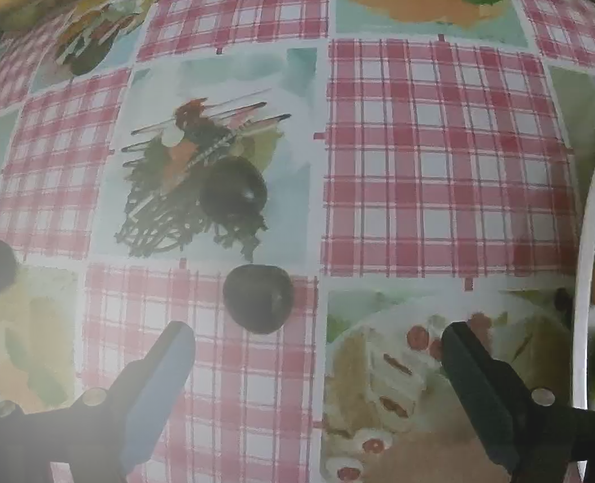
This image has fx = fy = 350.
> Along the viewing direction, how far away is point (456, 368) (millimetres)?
~92 mm
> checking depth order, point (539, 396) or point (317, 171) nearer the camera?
point (539, 396)
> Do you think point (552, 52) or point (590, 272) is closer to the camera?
point (590, 272)
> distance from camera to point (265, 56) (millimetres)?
~165 mm
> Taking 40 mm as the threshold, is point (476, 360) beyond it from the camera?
yes
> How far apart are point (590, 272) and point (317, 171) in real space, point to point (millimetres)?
~119 mm
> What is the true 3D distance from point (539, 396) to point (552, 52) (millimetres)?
~189 mm
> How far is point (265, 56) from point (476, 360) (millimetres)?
~169 mm
